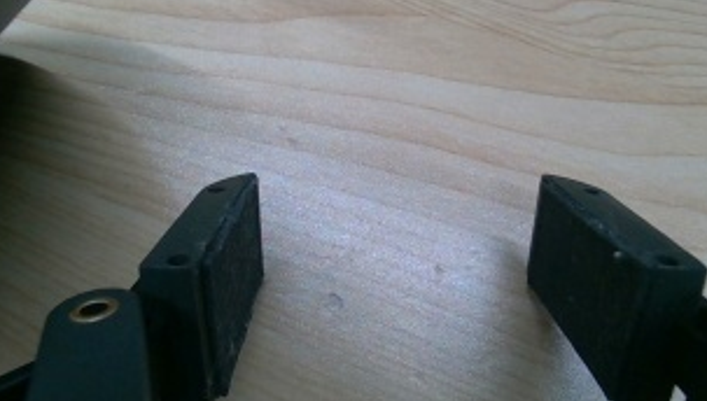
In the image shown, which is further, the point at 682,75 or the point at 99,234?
the point at 682,75

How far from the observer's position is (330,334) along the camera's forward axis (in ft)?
0.334

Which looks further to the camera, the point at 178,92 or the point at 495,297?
the point at 178,92

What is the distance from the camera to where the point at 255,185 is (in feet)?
0.306

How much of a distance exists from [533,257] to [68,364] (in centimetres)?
8.5

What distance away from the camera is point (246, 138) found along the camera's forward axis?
12.6cm

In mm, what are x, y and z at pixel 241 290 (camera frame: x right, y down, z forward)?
(-18, 14, 81)

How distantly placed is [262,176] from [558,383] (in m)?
0.077

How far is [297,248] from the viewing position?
0.366 ft

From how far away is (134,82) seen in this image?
135 millimetres

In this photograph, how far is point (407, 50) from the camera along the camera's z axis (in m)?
0.139

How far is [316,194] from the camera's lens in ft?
0.387

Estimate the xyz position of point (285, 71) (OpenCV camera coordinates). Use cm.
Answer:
(-1.8, -3.5, 13.6)

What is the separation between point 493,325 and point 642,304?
4.1cm

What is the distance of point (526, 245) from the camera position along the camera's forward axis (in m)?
0.111

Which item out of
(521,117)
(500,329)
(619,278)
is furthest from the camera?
(521,117)

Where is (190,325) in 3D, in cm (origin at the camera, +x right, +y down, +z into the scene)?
(-2.1, 1.6, 6.6)

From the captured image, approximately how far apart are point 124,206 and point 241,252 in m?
0.050

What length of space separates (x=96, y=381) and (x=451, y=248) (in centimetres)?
7.6

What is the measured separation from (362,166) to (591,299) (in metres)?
0.062

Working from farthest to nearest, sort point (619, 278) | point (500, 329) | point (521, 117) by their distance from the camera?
1. point (521, 117)
2. point (500, 329)
3. point (619, 278)

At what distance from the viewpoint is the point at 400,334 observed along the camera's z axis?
4.00 inches
